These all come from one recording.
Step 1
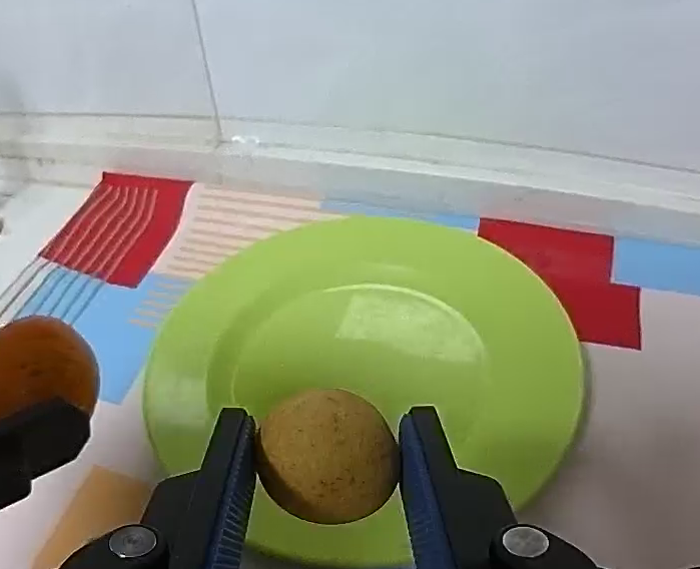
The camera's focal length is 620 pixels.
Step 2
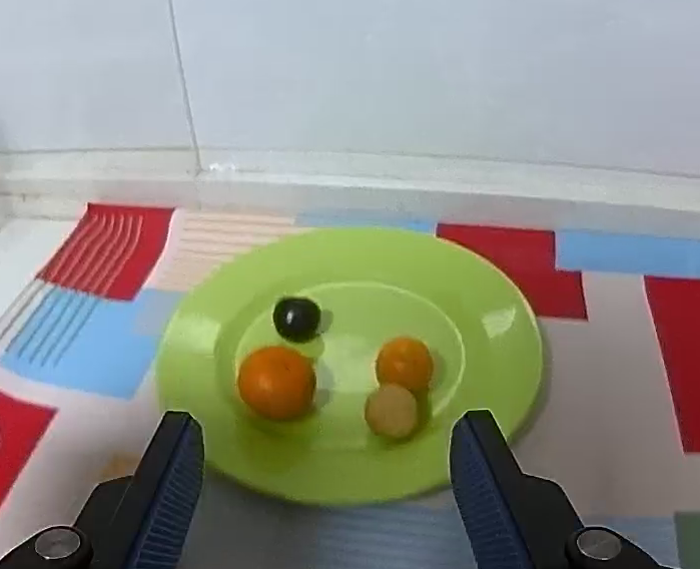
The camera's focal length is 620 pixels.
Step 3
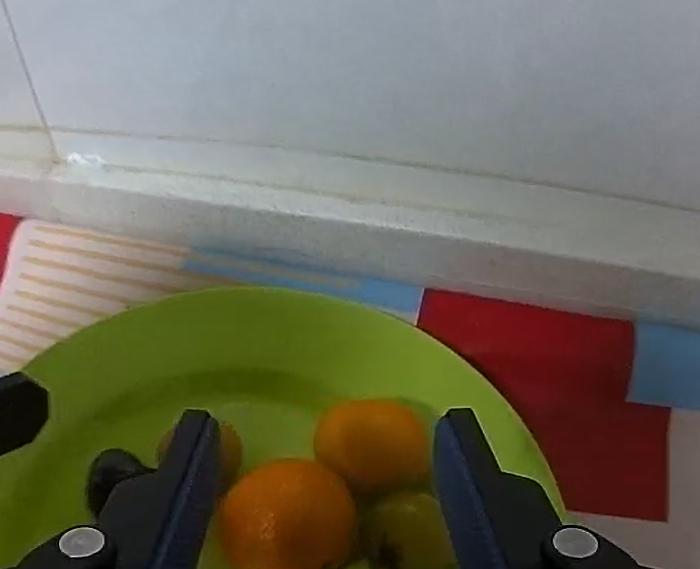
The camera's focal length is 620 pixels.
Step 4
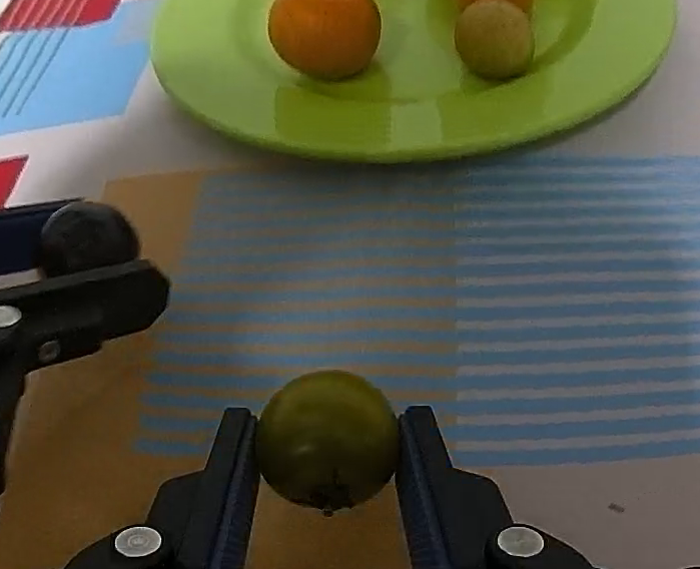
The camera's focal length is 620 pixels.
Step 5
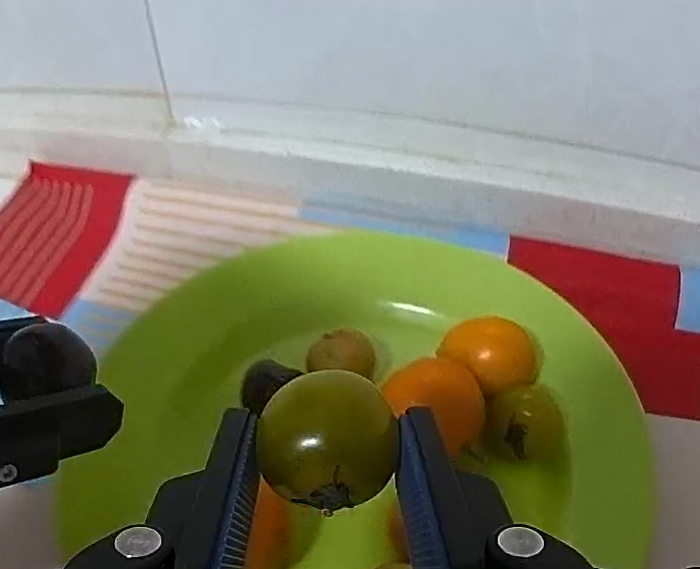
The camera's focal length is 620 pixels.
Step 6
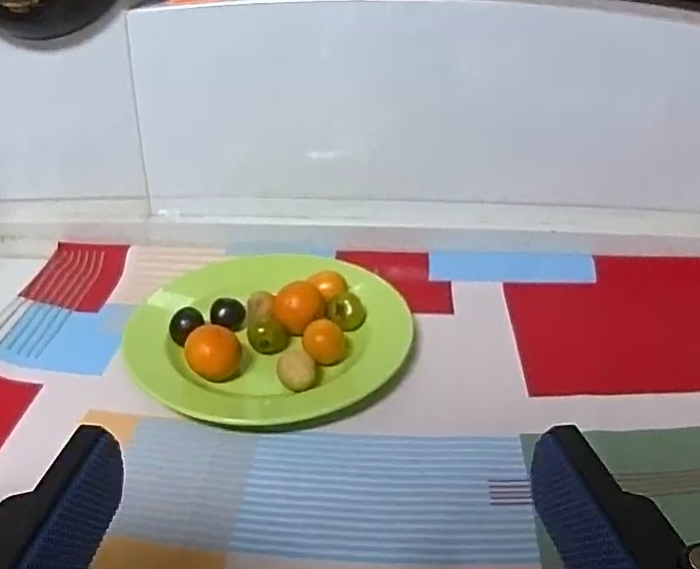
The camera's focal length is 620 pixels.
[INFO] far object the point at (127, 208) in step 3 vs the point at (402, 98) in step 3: the point at (127, 208) in step 3
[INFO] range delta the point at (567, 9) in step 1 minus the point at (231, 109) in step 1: -4.5 inches
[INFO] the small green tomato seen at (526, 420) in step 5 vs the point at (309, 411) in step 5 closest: the point at (309, 411) in step 5
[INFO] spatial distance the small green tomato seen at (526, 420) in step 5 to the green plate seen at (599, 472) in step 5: 1.4 inches
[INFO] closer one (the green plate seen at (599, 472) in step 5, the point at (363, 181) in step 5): the green plate seen at (599, 472) in step 5
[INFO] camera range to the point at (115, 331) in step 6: 19.1 inches
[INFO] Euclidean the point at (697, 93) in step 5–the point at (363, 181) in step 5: 6.4 inches
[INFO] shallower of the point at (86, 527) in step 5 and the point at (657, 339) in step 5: the point at (86, 527) in step 5
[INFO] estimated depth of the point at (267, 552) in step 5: 7.0 inches
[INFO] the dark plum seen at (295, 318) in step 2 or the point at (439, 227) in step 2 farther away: the point at (439, 227) in step 2
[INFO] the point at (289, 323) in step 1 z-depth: 13.4 inches
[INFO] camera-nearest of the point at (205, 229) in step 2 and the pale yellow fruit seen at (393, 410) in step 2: the pale yellow fruit seen at (393, 410) in step 2
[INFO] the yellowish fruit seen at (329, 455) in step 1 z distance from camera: 4.4 inches
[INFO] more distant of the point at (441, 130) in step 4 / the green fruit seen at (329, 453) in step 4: the point at (441, 130) in step 4
